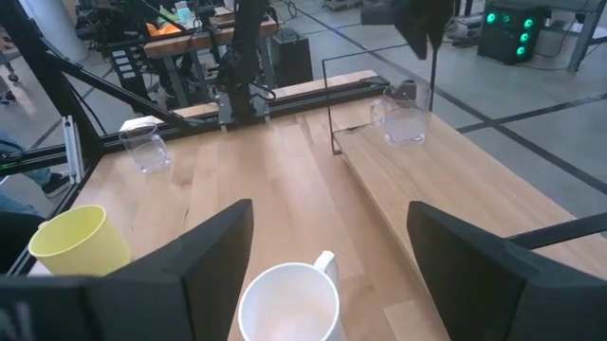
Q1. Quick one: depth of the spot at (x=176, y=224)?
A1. Looks like 49.4 cm.

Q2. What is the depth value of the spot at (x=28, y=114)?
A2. The depth is 318.2 cm.

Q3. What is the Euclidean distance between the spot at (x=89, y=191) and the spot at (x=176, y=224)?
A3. I get 25.4 cm.

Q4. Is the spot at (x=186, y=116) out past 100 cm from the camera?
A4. no

